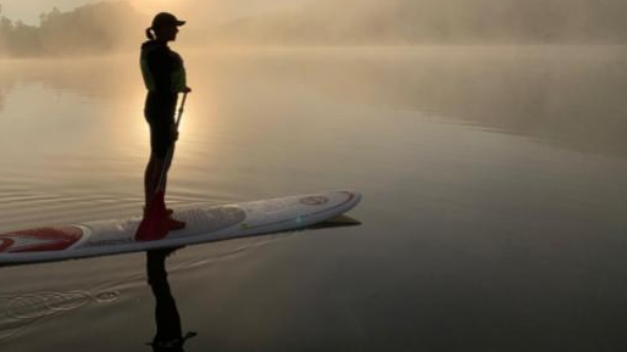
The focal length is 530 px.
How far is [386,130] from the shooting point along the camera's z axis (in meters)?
18.7

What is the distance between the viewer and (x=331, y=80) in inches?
1741

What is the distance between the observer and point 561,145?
52.8ft

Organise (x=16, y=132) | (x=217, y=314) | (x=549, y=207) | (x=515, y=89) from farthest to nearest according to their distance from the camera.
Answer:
(x=515, y=89)
(x=16, y=132)
(x=549, y=207)
(x=217, y=314)

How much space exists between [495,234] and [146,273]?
549cm

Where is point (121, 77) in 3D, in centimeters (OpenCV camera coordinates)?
(-2200, -1125, 5836)

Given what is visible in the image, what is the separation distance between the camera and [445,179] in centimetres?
1233

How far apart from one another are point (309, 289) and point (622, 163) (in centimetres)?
1052

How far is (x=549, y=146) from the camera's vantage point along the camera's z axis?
1592 cm

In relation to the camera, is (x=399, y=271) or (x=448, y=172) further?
(x=448, y=172)

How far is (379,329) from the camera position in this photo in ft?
19.4

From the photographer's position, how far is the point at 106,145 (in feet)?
51.3

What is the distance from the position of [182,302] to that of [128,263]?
1386mm

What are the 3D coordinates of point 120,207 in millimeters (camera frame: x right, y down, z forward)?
(-3580, 608, 9636)

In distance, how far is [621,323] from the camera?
6.53m

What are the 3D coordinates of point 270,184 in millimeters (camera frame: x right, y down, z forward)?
(-965, 188, 11878)

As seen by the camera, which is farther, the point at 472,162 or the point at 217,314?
the point at 472,162

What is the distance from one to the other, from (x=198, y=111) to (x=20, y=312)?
63.7 ft

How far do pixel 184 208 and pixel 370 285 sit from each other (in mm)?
3935

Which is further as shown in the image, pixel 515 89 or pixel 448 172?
pixel 515 89

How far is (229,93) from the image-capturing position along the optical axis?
34632 mm

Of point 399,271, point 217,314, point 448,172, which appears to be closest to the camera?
point 217,314

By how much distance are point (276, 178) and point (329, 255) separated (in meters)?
4.79
